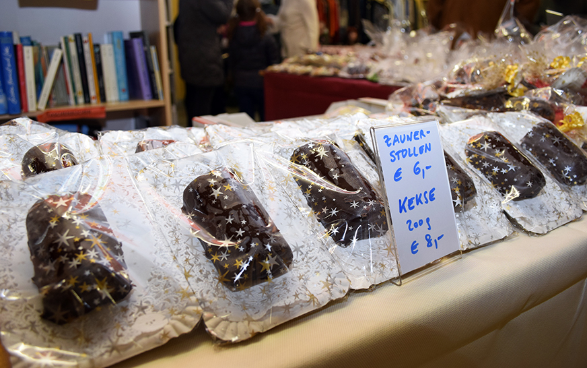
Input: Please estimate how far the chocolate log seen at (75, 257) lies from the blue book spine seen at (120, 63).
A. 114.9 cm
B. 228.3 cm
Output: A
Input: Depth of the chocolate log seen at (75, 257) from the viewer?
A. 50.5 cm
B. 108.7 cm
Output: A
Input: How far from the wrapped chocolate stollen seen at (240, 240) is the book on shelf seen at (21, 75)?
A. 170.9 cm
B. 111.9 cm
C. 261.0 cm
Output: B
Input: Along the viewing direction, how far away is the surface at (300, 287)?
A. 58.8 cm
B. 167.1 cm
C. 34.9 cm
D. 99.1 cm
Output: A
Input: Is the gap between the camera and the blue book spine seen at (120, 63) smaller than 260 cm?
A. Yes
B. No
Output: A
Input: For this image, is the surface at (318, 147) less than 110 cm away from the camera?
A. Yes
B. No
Output: A
Input: Quick one: depth of the book on shelf seen at (21, 75)?
A. 45.7 cm
B. 77.5 cm
C. 223.1 cm
D. 131.5 cm
Output: D
Input: Is it more than 100 cm from the camera to the wrapped chocolate stollen seen at (240, 240)?
A. Yes
B. No
Output: B
